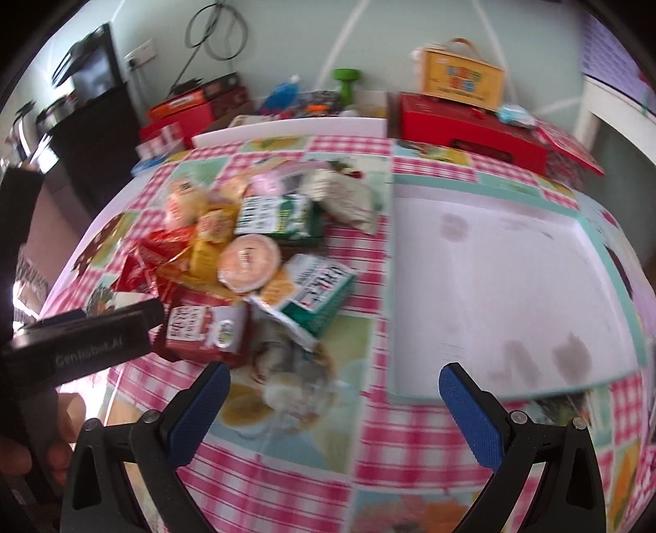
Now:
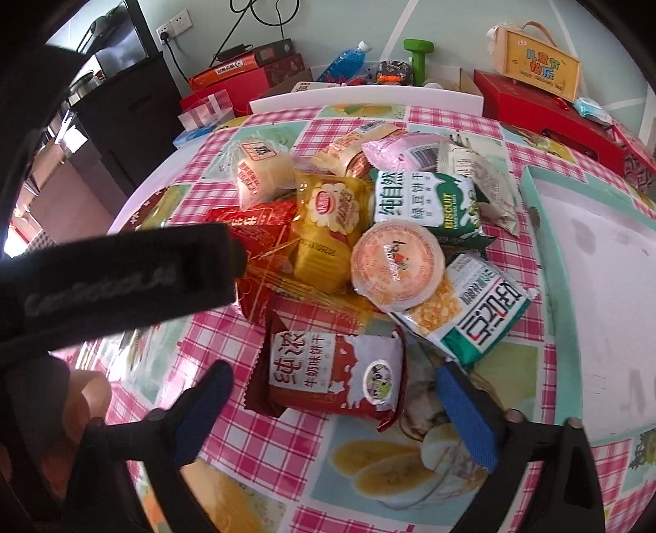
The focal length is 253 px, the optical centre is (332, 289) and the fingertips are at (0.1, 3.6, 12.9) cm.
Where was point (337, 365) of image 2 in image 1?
[203, 323]
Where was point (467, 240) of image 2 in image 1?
[302, 241]
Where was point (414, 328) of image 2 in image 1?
[259, 303]
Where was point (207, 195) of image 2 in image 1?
[151, 221]
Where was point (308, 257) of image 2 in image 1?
[197, 260]
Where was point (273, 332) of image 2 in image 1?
[172, 307]
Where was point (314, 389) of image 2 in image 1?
[189, 339]
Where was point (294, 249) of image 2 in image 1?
[189, 255]
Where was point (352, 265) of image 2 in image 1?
[219, 264]
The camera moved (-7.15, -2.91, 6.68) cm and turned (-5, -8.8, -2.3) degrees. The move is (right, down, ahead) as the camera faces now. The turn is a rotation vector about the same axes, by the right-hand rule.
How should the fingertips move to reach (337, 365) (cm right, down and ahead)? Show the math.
Match in image 1: (203, 323)
Lens distortion: too large to triangulate
Depth by eye ~ 11.7 cm
Right of the camera = (x - centre x) * depth / focal length = (337 - 332) * 11.7 / 253 = 0.2 cm
Down from the camera = (y - centre y) * depth / focal length = (365 - 289) * 11.7 / 253 = 3.5 cm
Offset = (right, down, depth) - fingertips = (0.2, 3.5, 11.7) - (0.1, 3.6, 12.9) = (0.1, -0.1, -1.2) cm
Between the fingers? yes
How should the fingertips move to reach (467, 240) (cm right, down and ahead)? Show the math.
Match in image 1: (302, 241)
Lens distortion: too large to triangulate
Depth by eye ~ 12.8 cm
Right of the camera ~ 7.7 cm
Down from the camera ~ -2.8 cm
Offset = (right, down, depth) - fingertips = (7.7, -2.8, 12.8) - (0.1, 3.6, 12.9) = (7.6, -6.4, -0.1) cm
Between the fingers? no
